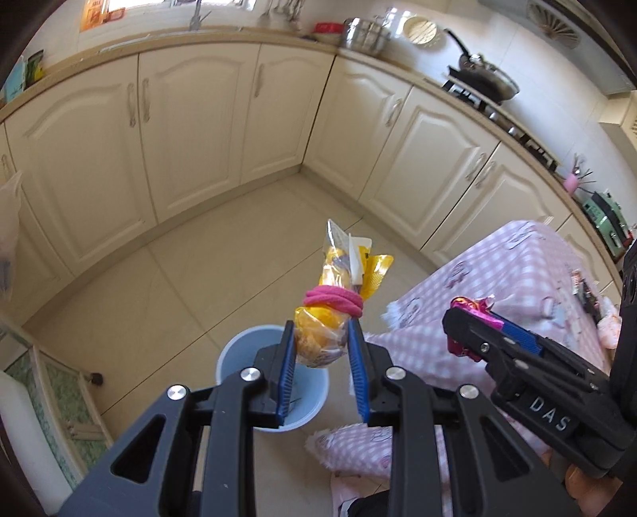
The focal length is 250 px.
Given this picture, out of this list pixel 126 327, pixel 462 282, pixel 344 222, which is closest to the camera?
pixel 462 282

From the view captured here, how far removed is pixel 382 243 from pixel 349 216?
22.7 centimetres

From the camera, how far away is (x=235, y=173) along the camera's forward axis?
1.021m

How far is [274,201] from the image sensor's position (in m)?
1.214

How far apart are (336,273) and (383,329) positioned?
0.878 m

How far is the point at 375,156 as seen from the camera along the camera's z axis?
1.055 meters

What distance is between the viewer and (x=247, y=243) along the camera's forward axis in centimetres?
101.1

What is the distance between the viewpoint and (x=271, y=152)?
1.099m

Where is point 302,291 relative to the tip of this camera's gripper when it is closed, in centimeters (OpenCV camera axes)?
(-6.9, 6.7, 81.9)

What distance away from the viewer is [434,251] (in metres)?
1.115

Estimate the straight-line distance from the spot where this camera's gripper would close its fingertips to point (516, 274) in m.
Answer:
0.268

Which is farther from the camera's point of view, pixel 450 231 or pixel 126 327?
pixel 450 231

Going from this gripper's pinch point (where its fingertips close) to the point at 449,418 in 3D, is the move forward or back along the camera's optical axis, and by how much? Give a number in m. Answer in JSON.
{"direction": "back", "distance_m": 0.071}

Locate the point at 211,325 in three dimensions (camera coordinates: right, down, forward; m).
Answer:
(-0.374, 0.206, 0.765)

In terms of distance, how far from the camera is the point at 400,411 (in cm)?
6.1

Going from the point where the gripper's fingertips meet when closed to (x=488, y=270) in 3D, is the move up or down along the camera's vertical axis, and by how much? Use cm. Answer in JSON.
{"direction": "up", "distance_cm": 2.7}

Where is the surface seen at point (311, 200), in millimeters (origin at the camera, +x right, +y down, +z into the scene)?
(-50, -355, 1303)

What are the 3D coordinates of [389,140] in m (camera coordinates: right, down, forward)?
(0.306, -0.559, 0.966)

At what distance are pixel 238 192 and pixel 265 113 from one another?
16.57 inches

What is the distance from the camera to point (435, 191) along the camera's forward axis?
953mm

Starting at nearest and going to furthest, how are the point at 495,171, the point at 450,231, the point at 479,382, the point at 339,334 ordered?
the point at 339,334 → the point at 479,382 → the point at 495,171 → the point at 450,231

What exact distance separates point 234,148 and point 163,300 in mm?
672

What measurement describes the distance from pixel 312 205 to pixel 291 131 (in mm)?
411

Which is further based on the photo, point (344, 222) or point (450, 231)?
point (344, 222)

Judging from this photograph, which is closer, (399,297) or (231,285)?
(231,285)

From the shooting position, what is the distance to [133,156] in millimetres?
555

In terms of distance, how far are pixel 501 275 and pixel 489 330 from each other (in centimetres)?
23.6
